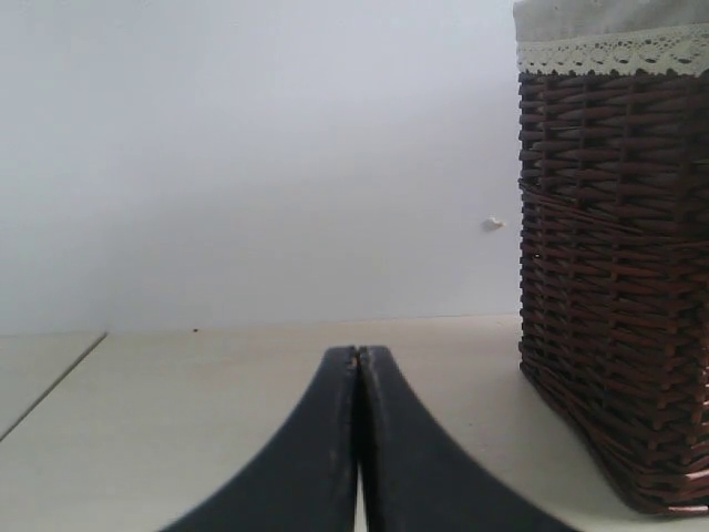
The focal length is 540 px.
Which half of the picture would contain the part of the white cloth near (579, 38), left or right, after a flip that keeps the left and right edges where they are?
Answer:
right
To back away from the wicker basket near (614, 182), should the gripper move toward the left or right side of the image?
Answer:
left
